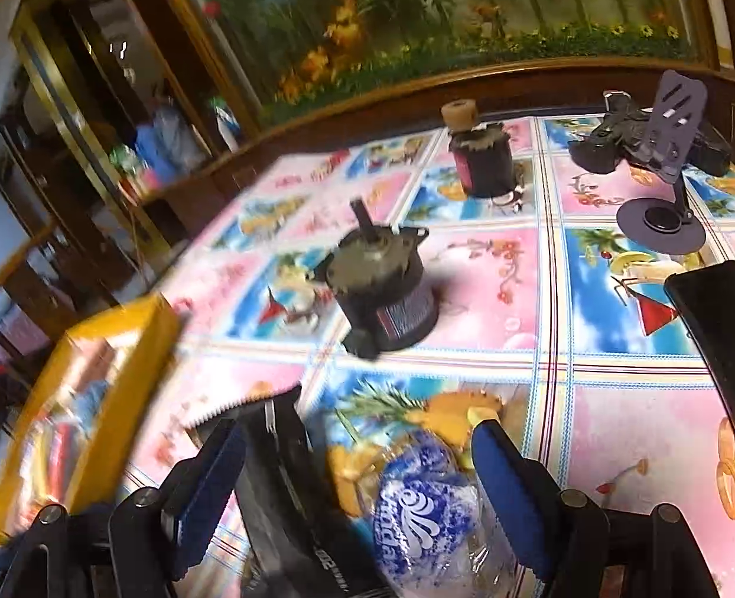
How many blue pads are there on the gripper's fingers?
Two
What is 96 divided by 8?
96 divided by 8 is 12.
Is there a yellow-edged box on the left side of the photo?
Yes, there is a yellow-edged box on the left.
I'd like the distance from the camera to the blue-and-white wrapped packet @ (421, 514). Use metres. No need to be exact. Digits only.
0.12
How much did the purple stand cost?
Can't tell from the photo.
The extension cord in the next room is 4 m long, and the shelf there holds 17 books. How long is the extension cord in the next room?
4 m
